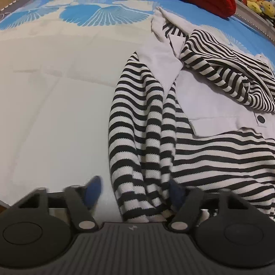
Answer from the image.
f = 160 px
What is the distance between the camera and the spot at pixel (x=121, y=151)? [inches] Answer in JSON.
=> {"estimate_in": 6.8}
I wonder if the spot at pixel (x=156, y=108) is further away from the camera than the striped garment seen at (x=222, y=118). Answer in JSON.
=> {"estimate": false}
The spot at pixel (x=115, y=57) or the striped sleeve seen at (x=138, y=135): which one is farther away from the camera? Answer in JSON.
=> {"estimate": "spot at pixel (x=115, y=57)"}
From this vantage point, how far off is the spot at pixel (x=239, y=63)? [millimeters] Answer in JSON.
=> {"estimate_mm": 248}
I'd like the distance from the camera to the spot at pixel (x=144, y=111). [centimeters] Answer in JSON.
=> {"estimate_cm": 21.1}
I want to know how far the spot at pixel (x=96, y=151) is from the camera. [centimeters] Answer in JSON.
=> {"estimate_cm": 18.1}
